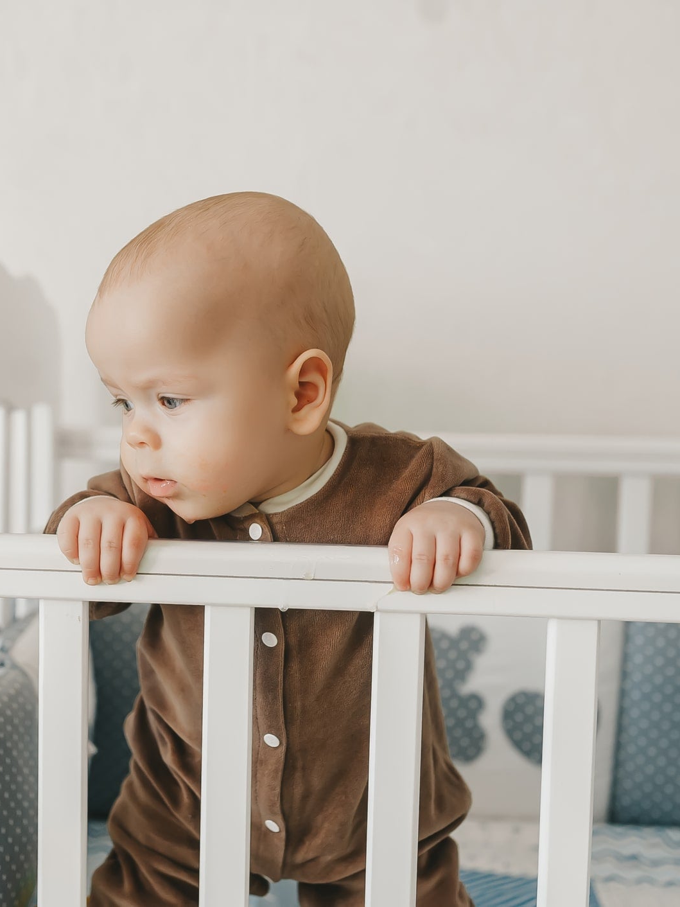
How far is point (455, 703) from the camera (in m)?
1.20
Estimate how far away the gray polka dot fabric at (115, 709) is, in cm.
119.1
